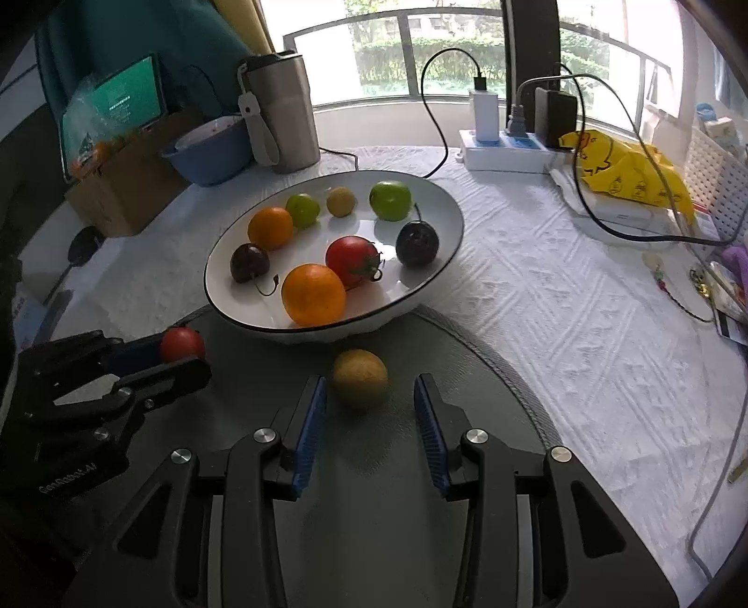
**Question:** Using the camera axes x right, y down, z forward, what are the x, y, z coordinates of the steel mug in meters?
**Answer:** -0.105, -0.221, 0.273

